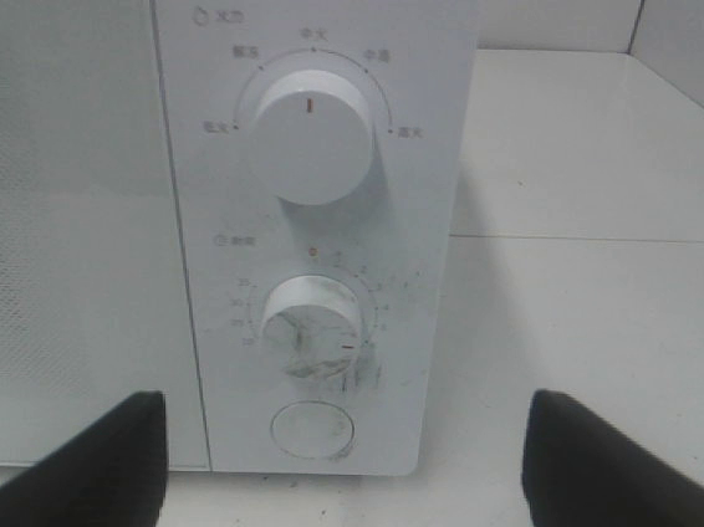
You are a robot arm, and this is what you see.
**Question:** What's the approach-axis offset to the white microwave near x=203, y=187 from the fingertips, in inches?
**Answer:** 4.0in

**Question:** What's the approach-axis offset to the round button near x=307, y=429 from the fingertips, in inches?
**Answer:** 4.9in

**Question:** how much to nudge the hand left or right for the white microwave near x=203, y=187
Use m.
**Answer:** left 0.046m

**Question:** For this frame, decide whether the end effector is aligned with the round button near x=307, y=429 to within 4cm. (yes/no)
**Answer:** no

